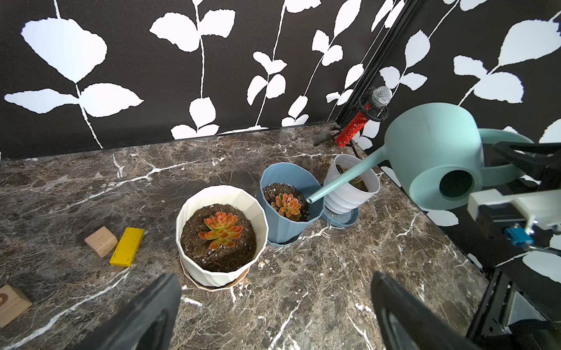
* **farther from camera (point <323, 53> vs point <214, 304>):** point <323, 53>
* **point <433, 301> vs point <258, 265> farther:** point <433, 301>
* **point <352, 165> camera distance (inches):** 21.7
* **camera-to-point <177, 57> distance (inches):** 16.4
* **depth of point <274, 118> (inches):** 28.7
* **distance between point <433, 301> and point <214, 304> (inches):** 20.2
